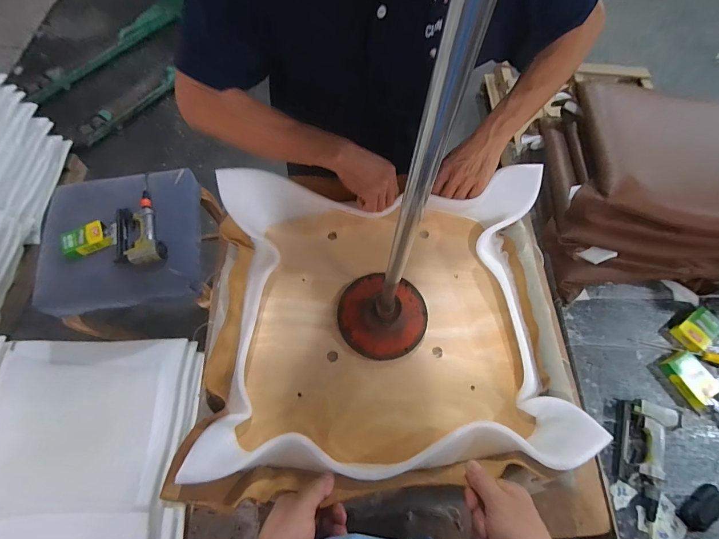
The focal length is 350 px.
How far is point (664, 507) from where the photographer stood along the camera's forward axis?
29.28 inches

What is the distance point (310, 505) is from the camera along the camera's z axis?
0.38 metres

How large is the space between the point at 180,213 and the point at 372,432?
0.93 metres

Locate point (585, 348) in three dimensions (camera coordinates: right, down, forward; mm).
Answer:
(598, 209, 901)

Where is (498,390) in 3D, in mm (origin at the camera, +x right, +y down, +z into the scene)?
(221, 193, 541)

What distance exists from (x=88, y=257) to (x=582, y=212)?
1350 millimetres

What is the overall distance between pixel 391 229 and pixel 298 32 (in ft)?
1.11

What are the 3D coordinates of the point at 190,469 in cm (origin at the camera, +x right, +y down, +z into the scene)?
(-20.0, 23.8, 41.0)

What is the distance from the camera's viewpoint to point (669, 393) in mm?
830

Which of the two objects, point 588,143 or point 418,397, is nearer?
point 418,397

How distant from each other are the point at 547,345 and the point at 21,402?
1510mm

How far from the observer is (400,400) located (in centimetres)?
52.1

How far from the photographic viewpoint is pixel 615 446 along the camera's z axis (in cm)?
79.7

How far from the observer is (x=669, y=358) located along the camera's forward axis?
0.87m

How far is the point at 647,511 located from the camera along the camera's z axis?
2.422ft

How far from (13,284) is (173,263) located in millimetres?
1107

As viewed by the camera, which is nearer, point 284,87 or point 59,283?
point 284,87

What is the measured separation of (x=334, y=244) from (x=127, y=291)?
78.9cm

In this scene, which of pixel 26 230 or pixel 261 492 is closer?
pixel 261 492

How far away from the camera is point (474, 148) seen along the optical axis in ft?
1.94

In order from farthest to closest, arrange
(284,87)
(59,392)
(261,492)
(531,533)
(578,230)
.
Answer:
(59,392), (578,230), (284,87), (261,492), (531,533)

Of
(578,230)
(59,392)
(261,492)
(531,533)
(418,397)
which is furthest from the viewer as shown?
(59,392)

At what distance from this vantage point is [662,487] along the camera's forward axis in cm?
75.7
